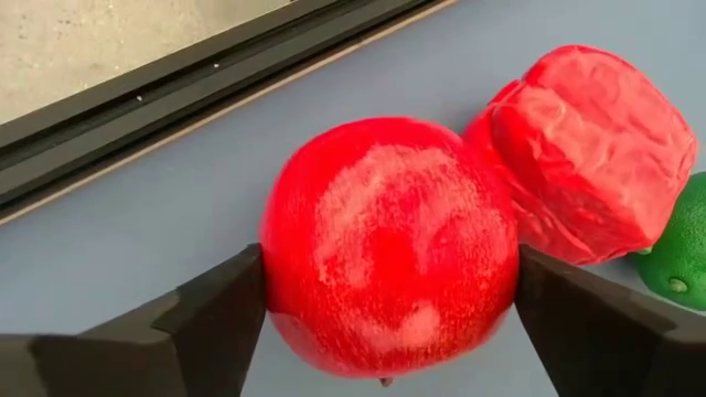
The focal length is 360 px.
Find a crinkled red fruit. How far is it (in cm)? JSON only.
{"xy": [596, 149], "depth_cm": 12.0}
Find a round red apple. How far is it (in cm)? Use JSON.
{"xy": [388, 245], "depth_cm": 8.6}
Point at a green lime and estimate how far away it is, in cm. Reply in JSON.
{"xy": [678, 259], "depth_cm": 16.1}
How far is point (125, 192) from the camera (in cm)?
13.1
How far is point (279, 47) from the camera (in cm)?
13.8
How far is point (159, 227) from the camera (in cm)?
13.3
